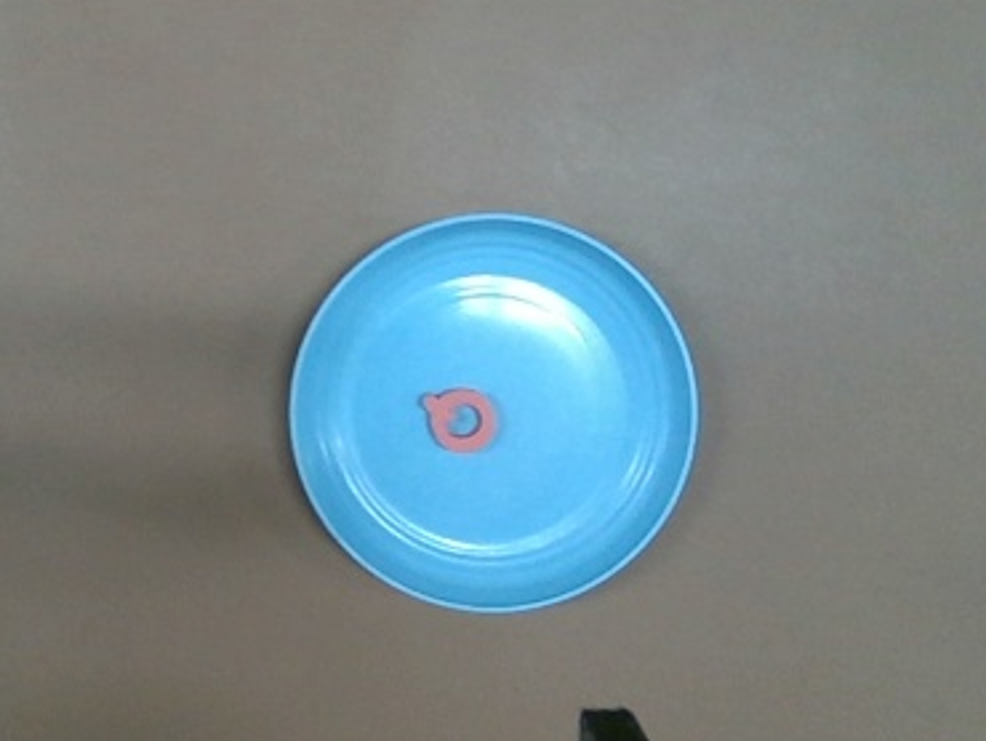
Question: Measure the width of the blue plate from the image. Answer in centimeters. Number only.
Answer: 19.7

Question: How far does the blue plate lie from the point of view of this shot? Answer in centimeters. Number only.
Answer: 52.0

